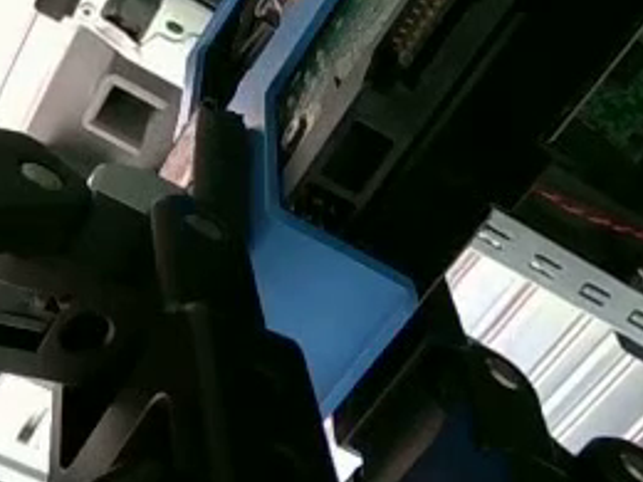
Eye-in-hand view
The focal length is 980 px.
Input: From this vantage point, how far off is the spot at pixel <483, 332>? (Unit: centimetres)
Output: approx. 56.3 centimetres
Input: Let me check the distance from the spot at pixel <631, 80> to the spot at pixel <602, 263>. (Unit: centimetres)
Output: approx. 16.0 centimetres
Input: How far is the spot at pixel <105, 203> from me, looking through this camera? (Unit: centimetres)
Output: approx. 11.8 centimetres
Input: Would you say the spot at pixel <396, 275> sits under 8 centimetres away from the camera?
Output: no
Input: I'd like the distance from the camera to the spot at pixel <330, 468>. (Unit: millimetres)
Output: approx. 88 millimetres
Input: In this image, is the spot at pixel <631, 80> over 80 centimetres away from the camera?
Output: no
